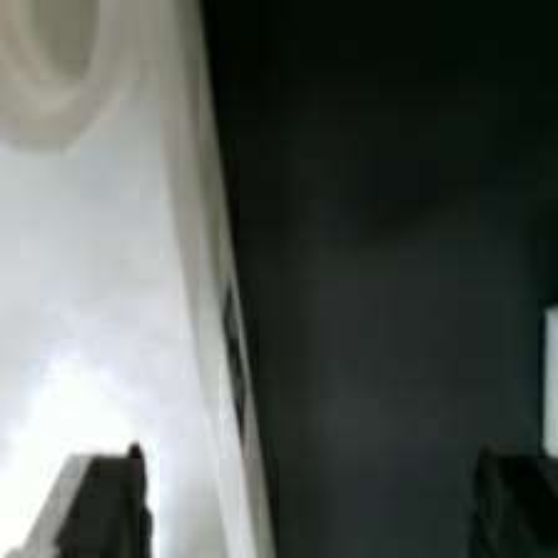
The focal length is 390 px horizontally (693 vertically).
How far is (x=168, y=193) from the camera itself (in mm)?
103

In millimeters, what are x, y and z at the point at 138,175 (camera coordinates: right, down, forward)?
(-37, -14, 102)

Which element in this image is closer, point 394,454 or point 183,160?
point 183,160

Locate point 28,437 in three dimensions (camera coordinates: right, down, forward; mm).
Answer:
(-75, 27, 116)

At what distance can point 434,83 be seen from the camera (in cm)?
10.7

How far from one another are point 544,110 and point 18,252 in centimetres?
14.6

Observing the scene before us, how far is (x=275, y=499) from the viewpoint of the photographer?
0.427ft

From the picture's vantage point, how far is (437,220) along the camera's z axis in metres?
0.12

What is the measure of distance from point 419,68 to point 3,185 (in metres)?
0.11

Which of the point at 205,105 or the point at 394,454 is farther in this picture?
the point at 394,454

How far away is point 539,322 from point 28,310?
0.15 metres

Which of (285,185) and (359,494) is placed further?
(359,494)

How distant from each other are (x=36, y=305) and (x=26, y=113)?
0.03m

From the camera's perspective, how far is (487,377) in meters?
0.13

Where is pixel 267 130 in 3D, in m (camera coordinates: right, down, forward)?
(-0.004, -0.022, 0.106)

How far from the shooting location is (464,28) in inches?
4.14

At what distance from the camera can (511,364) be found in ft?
0.41

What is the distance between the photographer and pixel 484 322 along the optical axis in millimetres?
123

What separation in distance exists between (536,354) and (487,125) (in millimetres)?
48

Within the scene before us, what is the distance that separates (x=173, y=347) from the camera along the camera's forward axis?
0.372 ft

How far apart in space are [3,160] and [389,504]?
0.13m
